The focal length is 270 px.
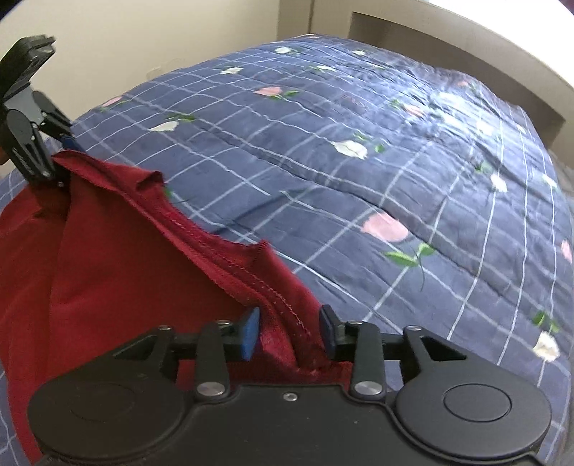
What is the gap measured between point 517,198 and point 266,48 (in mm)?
769

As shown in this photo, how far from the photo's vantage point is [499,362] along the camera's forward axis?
0.177m

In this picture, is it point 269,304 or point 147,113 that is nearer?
point 269,304

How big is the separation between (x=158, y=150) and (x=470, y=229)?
0.415 m

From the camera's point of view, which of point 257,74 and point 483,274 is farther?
point 257,74

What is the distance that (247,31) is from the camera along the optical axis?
128.2 centimetres

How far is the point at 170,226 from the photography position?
0.195 metres

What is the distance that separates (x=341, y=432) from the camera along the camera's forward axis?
0.141 feet

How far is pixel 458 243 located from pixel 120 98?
0.672m

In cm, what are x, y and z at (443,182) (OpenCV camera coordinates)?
(20.4, -8.7, 31.1)

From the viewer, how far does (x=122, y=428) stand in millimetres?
37

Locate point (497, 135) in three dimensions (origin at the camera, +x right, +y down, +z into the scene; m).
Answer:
(0.492, -0.267, 0.455)

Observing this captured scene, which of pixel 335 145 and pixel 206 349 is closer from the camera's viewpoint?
pixel 206 349

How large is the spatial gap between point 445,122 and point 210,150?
45.4 centimetres

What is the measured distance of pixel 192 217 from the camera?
255 mm

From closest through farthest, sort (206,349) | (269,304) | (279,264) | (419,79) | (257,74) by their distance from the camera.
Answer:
(206,349) → (269,304) → (279,264) → (257,74) → (419,79)

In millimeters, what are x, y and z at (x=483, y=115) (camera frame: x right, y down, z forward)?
(515, -352, 514)

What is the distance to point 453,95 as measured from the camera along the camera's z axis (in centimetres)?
57.6

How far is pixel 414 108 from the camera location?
47.8 centimetres

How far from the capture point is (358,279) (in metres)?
0.217

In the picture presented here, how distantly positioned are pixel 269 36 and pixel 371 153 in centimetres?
174.8

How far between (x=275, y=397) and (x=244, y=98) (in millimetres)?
477

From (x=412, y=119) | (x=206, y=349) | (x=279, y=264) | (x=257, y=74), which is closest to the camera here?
(x=206, y=349)
